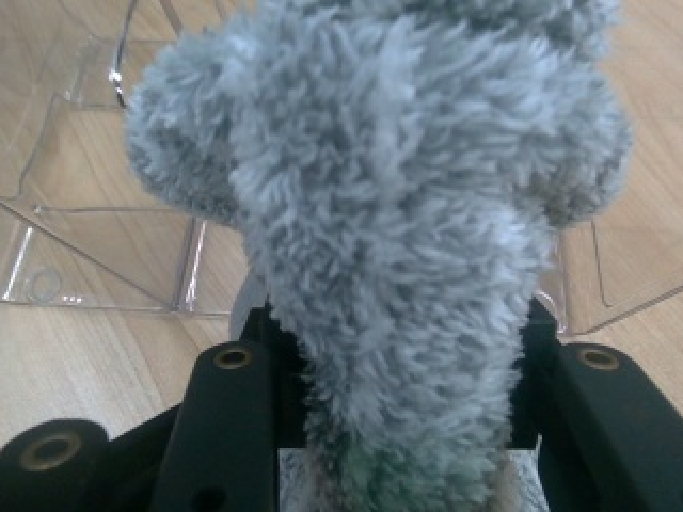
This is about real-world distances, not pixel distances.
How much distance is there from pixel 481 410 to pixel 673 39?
0.801 ft

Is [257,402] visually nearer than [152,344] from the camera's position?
Yes

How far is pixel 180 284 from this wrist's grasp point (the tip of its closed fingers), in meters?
0.11

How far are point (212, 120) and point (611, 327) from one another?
0.563 ft

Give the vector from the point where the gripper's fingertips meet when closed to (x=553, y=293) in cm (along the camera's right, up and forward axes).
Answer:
(7.4, -0.8, 7.0)

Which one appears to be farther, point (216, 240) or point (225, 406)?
point (216, 240)

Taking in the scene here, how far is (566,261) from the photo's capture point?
0.614ft

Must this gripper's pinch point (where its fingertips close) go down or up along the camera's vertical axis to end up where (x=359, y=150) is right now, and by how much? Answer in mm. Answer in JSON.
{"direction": "up", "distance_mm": 20}

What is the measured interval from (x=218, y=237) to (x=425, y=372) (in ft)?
0.49

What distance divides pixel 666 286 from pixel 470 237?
0.532ft

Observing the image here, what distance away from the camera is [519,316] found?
7.0 cm

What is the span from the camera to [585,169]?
6.4 centimetres

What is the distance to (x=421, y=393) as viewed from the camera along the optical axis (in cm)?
6.9

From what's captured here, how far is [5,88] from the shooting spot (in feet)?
0.79

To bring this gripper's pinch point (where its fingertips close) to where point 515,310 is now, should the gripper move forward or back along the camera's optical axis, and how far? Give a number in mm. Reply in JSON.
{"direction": "back", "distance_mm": 43}

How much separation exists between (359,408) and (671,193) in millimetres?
192

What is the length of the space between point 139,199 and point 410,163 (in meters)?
0.18

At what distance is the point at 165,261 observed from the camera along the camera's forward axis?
0.20 m

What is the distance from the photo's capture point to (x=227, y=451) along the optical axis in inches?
2.09

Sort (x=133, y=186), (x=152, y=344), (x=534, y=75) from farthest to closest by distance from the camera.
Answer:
(x=133, y=186) → (x=152, y=344) → (x=534, y=75)

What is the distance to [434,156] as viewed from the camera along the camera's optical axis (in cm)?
6.0

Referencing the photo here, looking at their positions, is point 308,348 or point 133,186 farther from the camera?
point 133,186

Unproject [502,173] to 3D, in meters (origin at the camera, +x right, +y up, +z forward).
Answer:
(0.022, 0.011, 0.062)

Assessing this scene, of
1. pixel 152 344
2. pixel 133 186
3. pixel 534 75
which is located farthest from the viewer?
pixel 133 186

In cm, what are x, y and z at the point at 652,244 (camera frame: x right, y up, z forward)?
(12.7, 0.5, 18.7)

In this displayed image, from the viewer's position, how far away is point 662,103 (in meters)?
0.21

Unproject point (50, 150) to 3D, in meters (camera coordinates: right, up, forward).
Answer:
(-0.141, 0.051, 0.224)
